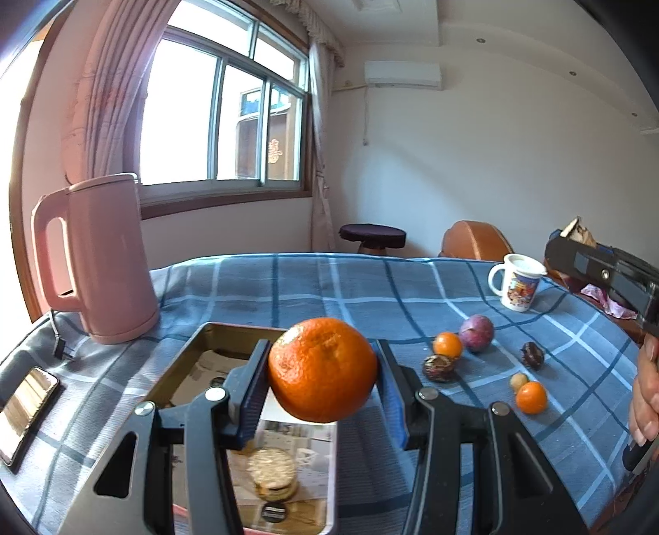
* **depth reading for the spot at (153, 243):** 96.6 cm
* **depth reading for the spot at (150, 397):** 15.0 cm
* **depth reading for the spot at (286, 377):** 8.8 cm
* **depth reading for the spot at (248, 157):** 160.7 cm
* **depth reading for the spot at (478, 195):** 202.8 cm
